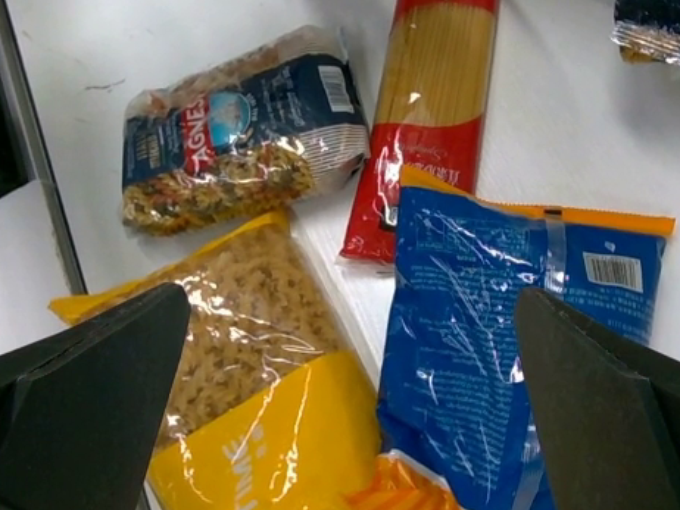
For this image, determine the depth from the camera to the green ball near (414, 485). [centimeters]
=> I'd need a view that shows the green ball, and this one doesn't.
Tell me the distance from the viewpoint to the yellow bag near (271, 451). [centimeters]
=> 36.3cm
